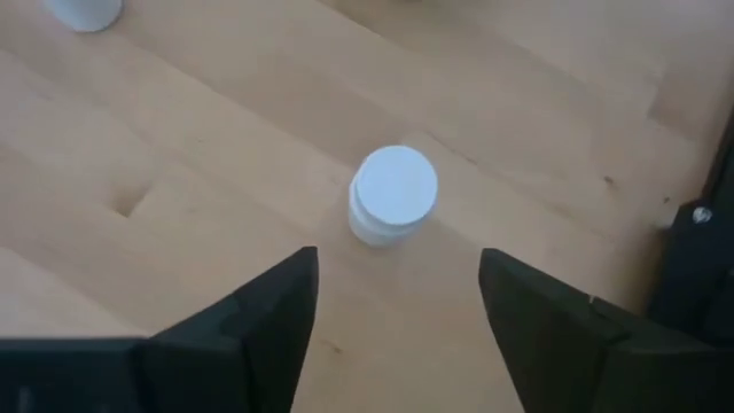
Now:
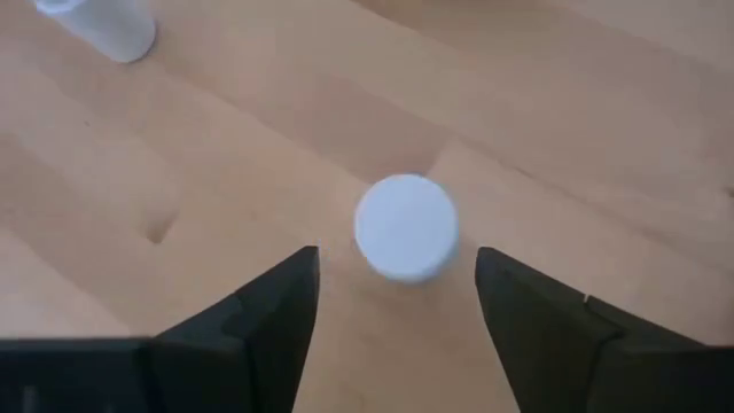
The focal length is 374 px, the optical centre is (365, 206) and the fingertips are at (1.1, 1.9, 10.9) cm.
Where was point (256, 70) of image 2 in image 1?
[230, 55]
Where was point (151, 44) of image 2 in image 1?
[116, 18]
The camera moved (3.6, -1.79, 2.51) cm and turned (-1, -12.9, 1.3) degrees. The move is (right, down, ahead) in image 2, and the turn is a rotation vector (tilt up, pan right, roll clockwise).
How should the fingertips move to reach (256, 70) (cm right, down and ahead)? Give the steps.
Same point in image 1: (230, 55)
Lens distortion: small
Without the rotation = (230, 55) rotated by (1, 12.9, -1.3) degrees = (316, 58)
Parallax in x = 316 - 256 = 60 px
Pixels from centre = 316 - 365 = -49 px
Depth = (focal length * move right - pixels from centre * move ahead) / parallax = (374 * 3.6 - (-49) * 2.51) / 60 = (1346.4 - (-122.99)) / 60 = 1469.39 / 60 = 24.5 cm
Right of the camera = (x - centre x) * depth / focal length = (256 - 365) * 24.5 / 374 = -7.1 cm
Down from the camera = (y - centre y) * depth / focal length = (70 - 206) * 24.5 / 374 = -8.9 cm
From the fingertips = (right, down, depth) - fingertips = (-7.1, -8.9, 24.5) - (1.1, 1.9, 10.9) = (-8.2, -10.8, 13.6) cm
If I closed now, would that point be between the fingertips? no
